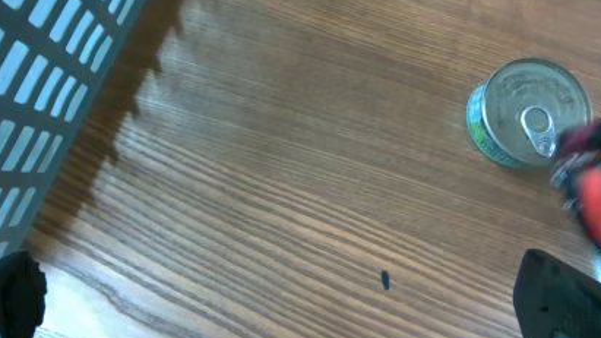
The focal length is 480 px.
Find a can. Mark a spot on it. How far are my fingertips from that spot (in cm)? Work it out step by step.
Where the fingertips would meet: at (275, 277), depth ≈ 9.5 cm
Can: at (531, 101), depth ≈ 32.3 cm
Forward = object depth - fingertip depth = 32.3 - 9.5 = 22.8 cm
Right of the fingertips ≈ 17.3 cm
Down from the fingertips ≈ -3.9 cm
Total distance = √(forward² + right² + down²) = √(22.8² + 17.3² + (-3.9)²) = 28.9 cm
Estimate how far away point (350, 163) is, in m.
0.348
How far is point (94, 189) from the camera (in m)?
0.347
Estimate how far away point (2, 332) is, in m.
0.083
